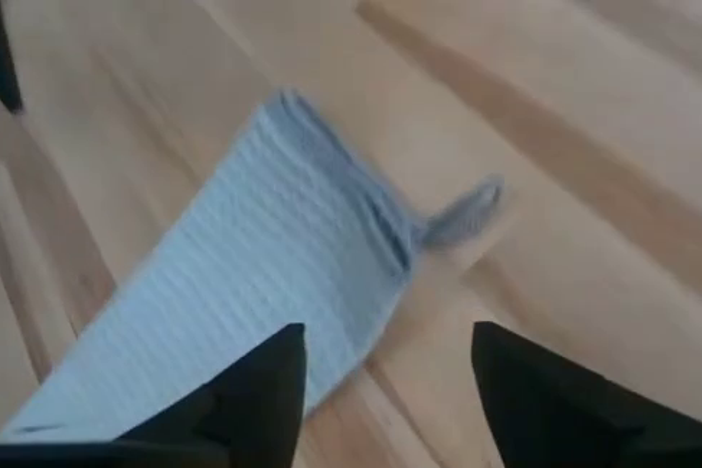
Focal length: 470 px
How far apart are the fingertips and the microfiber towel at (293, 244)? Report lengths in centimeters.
approx 8.9 centimeters
